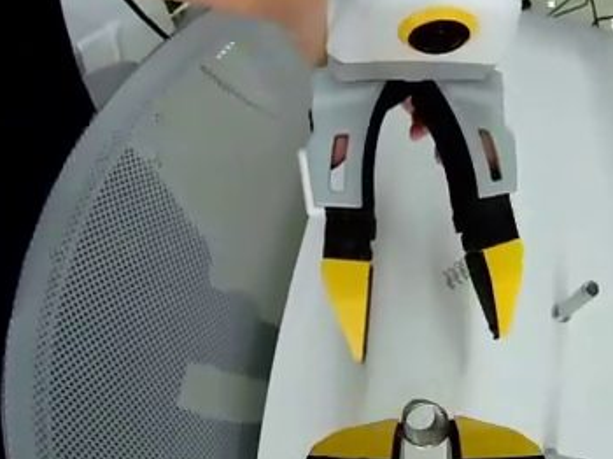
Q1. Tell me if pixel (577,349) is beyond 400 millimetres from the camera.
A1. No.

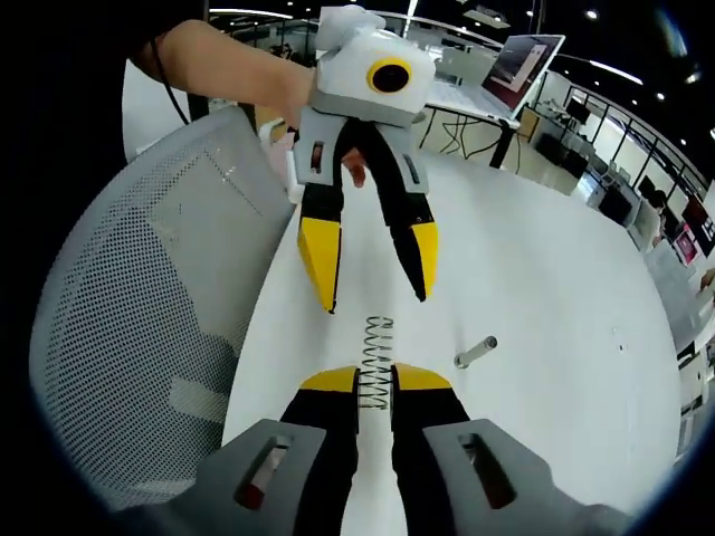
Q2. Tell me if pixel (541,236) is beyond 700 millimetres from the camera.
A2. No.

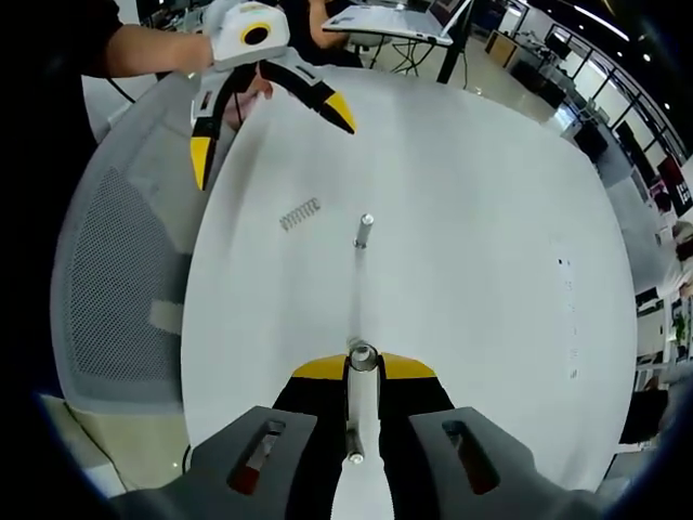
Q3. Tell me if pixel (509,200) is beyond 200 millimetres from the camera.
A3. Yes.

